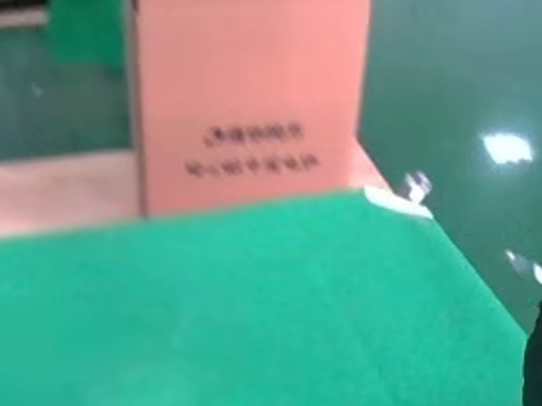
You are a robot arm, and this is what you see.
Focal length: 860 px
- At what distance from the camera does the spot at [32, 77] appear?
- 2.5 metres
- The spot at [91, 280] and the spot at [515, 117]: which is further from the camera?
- the spot at [515, 117]
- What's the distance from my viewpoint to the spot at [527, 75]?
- 2.5 metres
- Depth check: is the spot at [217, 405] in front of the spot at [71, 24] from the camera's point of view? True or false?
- true
